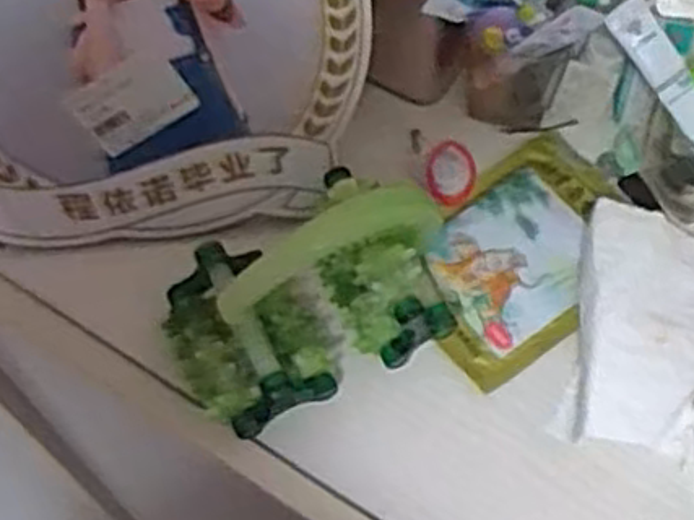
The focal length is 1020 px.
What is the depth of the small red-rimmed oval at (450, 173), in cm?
61.2
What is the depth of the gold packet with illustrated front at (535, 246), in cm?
58.6
